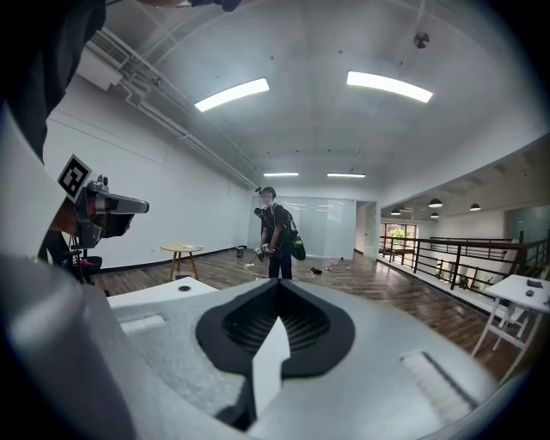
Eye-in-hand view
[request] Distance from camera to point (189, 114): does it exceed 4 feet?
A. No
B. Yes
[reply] B. Yes
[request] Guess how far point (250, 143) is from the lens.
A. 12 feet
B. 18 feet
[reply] A. 12 feet
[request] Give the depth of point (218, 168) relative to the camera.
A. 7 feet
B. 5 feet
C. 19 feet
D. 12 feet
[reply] D. 12 feet
